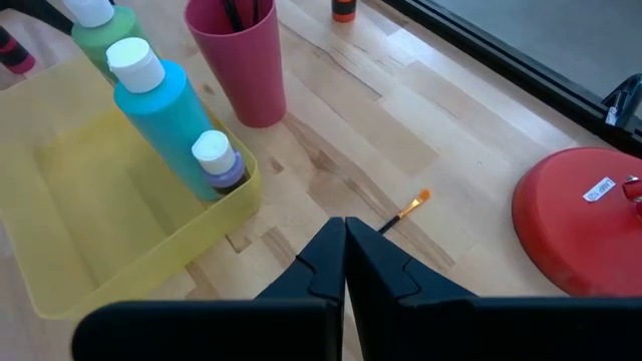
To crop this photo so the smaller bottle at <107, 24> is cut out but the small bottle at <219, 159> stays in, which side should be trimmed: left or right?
Left
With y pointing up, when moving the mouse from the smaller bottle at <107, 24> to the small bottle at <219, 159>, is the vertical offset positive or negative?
Negative
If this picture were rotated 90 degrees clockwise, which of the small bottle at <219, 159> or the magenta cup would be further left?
The small bottle
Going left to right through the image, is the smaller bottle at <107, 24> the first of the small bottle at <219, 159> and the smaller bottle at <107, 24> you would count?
Yes
